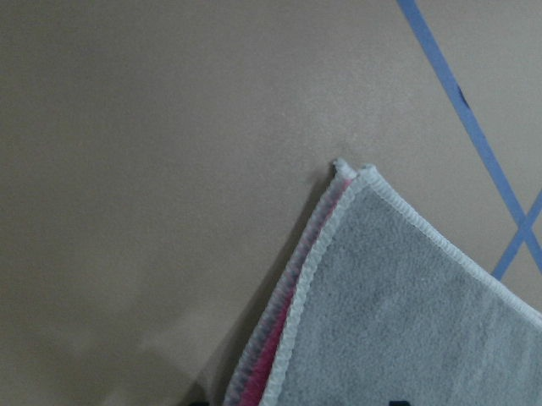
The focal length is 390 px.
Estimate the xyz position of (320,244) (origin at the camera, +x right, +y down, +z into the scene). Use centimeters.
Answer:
(2.1, 1.6, 16.4)

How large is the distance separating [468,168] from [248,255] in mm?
136

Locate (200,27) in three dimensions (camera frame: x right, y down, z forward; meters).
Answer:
(-0.025, -0.064, 0.141)

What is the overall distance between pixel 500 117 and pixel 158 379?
222 mm

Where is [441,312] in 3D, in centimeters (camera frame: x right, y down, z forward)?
(8.8, 5.5, 20.2)

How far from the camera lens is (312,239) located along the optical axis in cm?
16.8

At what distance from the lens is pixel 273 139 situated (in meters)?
0.158

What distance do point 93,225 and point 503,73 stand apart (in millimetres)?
228

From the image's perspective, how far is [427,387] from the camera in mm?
201

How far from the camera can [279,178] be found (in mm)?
160

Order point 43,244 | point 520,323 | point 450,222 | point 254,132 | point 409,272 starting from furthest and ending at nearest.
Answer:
point 520,323, point 450,222, point 409,272, point 254,132, point 43,244

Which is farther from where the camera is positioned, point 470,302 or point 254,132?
point 470,302

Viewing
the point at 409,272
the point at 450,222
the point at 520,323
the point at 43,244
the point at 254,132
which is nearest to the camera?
the point at 43,244

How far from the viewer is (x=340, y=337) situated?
0.171 metres

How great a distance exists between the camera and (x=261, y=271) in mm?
159

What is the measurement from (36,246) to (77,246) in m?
0.011

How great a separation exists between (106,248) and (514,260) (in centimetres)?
23.2

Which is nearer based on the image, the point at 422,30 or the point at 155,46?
the point at 155,46

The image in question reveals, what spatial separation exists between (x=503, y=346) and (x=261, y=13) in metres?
0.228

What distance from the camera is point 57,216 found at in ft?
0.407

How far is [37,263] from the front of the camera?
122 mm

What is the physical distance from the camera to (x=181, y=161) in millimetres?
141

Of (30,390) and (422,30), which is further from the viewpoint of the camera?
(422,30)
